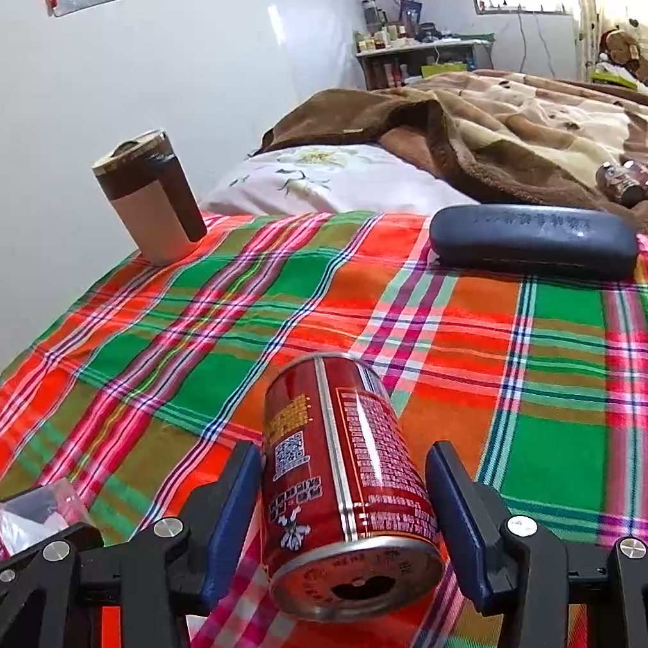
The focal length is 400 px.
To grasp the red can, the gripper must open about 44 mm.
